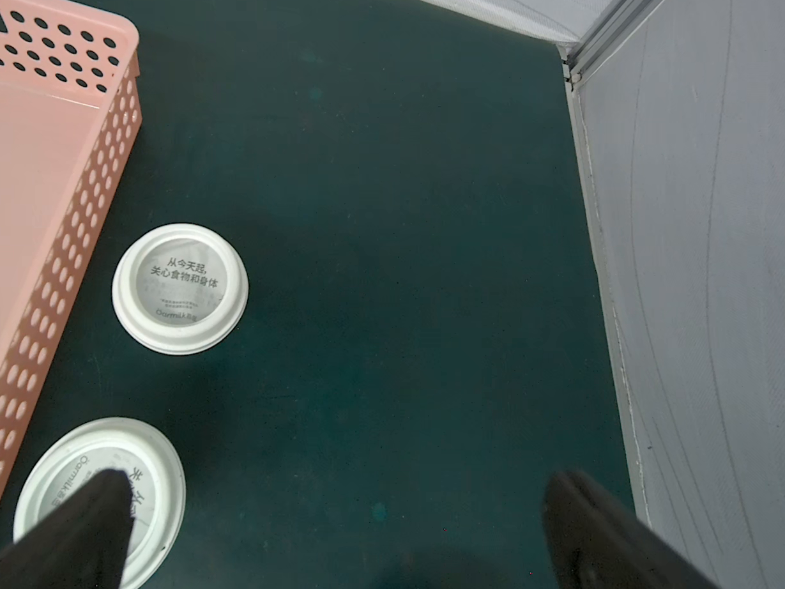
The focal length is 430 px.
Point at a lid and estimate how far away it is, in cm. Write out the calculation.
Location: (179, 291)
Endpoints: (140, 239), (220, 339)
Span in pixels = √((220 − 140)² + (339 − 239)²) = 128 px
True span ≈ 7.3 cm
Distance = focal length × true span / span in pixels = 430 × 7.3 / 128 = 24.5 cm
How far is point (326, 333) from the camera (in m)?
0.337
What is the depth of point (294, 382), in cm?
31.6
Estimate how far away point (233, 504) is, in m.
0.276
